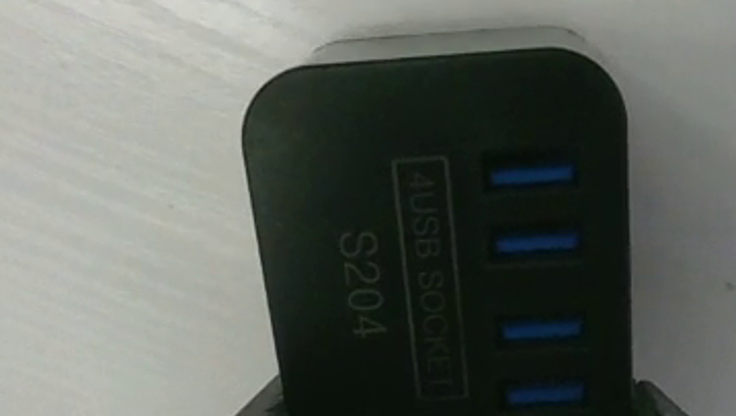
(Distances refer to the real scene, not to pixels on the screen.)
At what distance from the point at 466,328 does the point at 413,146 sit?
0.083 feet

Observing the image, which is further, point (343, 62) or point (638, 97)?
point (638, 97)

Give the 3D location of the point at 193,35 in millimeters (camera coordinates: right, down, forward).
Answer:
(-27, -27, 149)

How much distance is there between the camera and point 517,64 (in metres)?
0.11

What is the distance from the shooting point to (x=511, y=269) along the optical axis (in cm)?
11.4

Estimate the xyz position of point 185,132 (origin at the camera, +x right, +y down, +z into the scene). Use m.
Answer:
(-0.030, -0.012, 0.155)

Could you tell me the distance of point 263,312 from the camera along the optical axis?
165 mm

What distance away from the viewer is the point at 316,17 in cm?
14.5

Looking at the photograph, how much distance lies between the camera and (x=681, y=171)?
0.15 meters

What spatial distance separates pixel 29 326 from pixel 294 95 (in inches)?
3.47

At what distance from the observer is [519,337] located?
11.6 centimetres

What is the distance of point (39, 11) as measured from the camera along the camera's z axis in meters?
0.15

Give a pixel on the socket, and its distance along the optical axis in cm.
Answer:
(458, 314), 11.7 cm

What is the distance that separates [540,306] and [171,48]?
0.245 ft

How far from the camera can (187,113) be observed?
0.15 metres

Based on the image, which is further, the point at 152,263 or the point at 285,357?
the point at 152,263

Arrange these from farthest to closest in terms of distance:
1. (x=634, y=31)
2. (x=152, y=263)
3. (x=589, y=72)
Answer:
(x=152, y=263), (x=634, y=31), (x=589, y=72)

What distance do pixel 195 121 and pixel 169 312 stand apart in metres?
0.04
